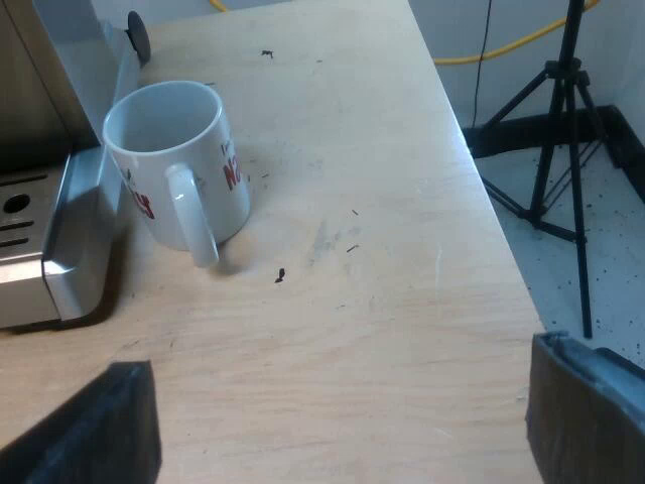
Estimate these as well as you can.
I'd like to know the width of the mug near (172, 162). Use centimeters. Maybe 7.8 cm.
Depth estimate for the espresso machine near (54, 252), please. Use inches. 15.7 in, roughly.
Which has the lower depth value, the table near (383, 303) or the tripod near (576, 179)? The table is closer to the camera.
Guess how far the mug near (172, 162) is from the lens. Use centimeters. Estimated at 39.8 cm.
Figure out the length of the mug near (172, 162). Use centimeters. It's 12.3 cm long.
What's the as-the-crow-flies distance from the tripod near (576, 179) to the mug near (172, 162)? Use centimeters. 99.1 cm or so.
